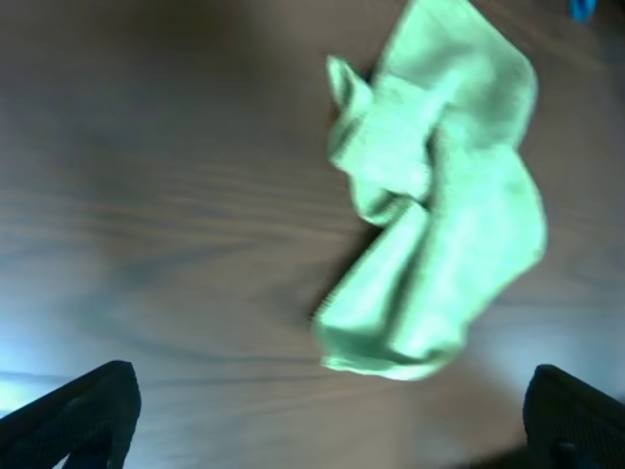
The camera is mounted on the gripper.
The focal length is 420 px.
Please tell me the depth of the point at (594, 433) as seen from the camera. [inches] Round it. Use a full sentence.
From where the picture was taken, the point at (594, 433) is about 3in away.
How much is the distance from the point at (100, 448) to the point at (129, 197)? [inches] Round it. Use a full sentence.
The direct distance between the point at (100, 448) and the point at (129, 197) works out to 6in.
What's the range from the camera to the point at (129, 197)? [inches] Round it. Use a full sentence.
In this image, the depth of the point at (129, 197) is roughly 9in.
Say how far the point at (606, 239) is from the point at (113, 443). [inches] Round it. Use a full sentence.
The segment joining the point at (606, 239) and the point at (113, 443) has a length of 22in.
